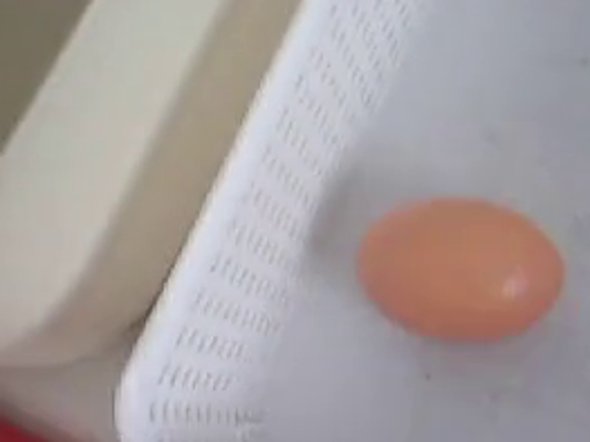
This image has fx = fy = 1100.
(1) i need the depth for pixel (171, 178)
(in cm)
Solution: 30.7 cm
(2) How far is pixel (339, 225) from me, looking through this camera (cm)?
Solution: 34.1 cm
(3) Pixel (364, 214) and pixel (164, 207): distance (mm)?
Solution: 64 mm
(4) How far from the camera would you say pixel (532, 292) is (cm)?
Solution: 30.0 cm
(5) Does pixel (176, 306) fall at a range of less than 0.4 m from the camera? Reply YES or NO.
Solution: YES
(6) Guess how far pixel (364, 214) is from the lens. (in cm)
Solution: 34.1 cm
